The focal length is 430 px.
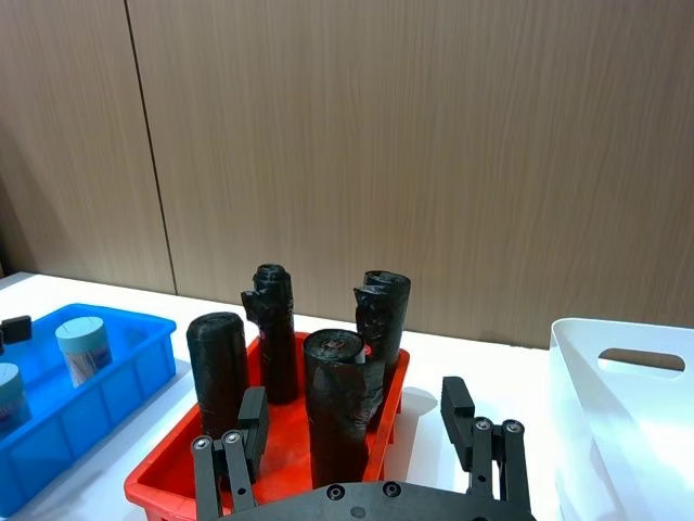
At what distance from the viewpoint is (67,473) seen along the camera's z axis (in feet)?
1.319

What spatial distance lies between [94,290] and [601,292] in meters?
0.830

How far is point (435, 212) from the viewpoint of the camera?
0.571m

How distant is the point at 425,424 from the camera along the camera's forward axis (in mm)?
462

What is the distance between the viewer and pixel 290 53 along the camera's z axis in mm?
559

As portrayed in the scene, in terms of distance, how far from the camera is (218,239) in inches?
27.40

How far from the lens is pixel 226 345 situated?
0.335 meters

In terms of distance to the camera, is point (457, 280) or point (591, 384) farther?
point (457, 280)

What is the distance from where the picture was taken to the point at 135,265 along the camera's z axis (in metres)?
0.771

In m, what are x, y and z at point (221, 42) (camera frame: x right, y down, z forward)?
(-0.170, -0.300, 0.583)

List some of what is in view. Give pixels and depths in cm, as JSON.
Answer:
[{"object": "white box", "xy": [618, 418], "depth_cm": 45.1}, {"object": "swabs", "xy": [84, 345], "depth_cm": 48.1}]

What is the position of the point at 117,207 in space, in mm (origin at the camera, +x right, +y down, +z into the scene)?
(-395, -92, 737)

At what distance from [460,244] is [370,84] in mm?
240

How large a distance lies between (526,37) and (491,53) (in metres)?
0.038

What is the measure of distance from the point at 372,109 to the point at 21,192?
691mm

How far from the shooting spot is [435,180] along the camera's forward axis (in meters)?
0.557

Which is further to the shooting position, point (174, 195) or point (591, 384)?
point (174, 195)
